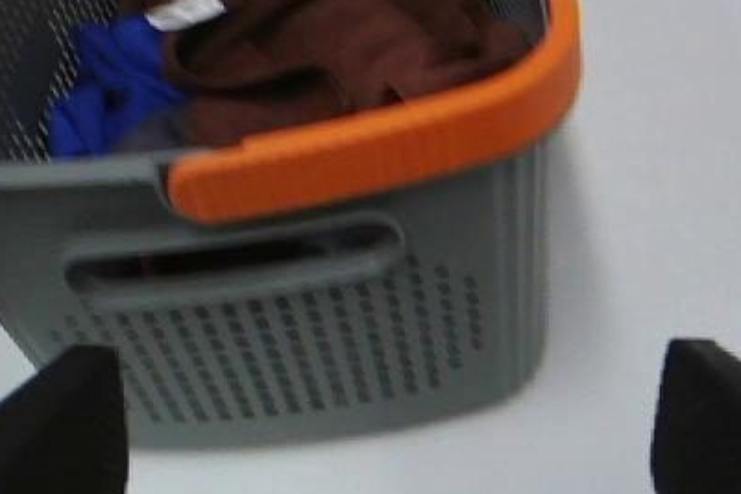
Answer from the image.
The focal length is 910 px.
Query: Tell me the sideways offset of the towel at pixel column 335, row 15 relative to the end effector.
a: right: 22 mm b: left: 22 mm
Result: b
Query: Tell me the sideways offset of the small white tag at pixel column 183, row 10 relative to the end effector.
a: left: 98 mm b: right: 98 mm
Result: a
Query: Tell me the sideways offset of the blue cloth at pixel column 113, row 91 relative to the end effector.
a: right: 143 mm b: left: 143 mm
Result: b
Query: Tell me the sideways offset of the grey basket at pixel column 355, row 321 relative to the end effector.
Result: left: 9 mm
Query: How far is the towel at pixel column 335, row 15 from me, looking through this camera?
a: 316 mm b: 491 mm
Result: b
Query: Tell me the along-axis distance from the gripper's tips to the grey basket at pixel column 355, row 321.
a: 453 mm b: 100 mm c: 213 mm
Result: c
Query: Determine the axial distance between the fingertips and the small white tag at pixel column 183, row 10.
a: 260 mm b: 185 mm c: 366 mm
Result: c
